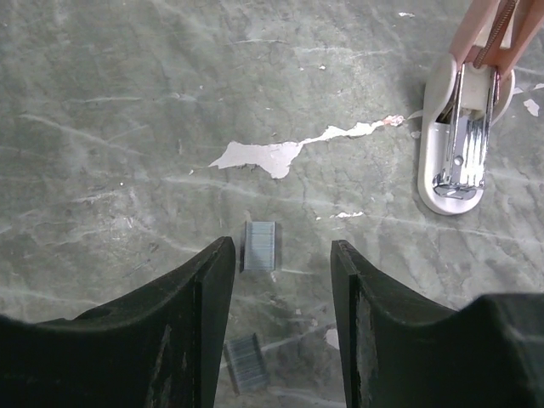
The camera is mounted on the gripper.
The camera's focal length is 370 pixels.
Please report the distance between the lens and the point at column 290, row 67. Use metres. About 0.166 metres.
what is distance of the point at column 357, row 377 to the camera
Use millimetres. I'd say 90 millimetres.
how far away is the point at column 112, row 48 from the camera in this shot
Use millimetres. It's 165 millimetres away.
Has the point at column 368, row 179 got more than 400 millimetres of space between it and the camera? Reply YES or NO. NO
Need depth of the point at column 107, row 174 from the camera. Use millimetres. 159 millimetres or so.
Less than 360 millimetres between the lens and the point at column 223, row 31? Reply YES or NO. YES
